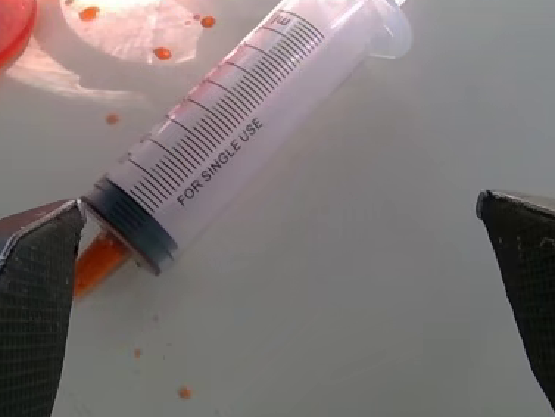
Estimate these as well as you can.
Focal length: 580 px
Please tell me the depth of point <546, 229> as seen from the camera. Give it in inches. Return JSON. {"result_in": 3.4}
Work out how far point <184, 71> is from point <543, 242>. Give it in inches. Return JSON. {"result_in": 7.5}
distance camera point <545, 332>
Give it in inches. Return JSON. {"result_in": 3.4}
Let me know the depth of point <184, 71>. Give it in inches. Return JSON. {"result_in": 9.8}
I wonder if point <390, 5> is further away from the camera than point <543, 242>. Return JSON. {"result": true}
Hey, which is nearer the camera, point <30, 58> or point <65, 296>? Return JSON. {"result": "point <65, 296>"}
